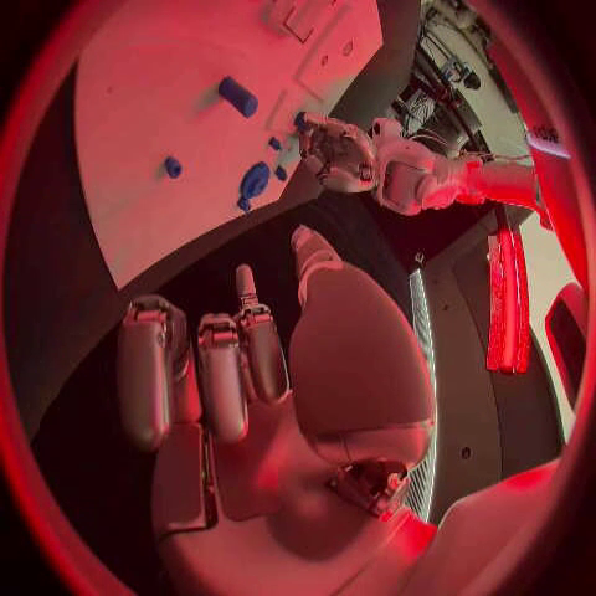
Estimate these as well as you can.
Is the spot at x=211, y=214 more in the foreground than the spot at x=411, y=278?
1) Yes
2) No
1) Yes
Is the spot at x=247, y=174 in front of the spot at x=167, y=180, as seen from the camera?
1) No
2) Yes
1) No
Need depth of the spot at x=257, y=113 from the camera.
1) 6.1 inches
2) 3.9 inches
1) 6.1 inches
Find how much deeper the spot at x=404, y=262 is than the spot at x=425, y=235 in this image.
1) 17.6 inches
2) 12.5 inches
2) 12.5 inches
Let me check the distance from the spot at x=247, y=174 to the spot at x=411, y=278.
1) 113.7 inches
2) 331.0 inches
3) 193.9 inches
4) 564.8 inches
1) 113.7 inches
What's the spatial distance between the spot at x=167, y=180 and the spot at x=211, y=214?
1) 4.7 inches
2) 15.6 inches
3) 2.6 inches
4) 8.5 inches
1) 4.7 inches
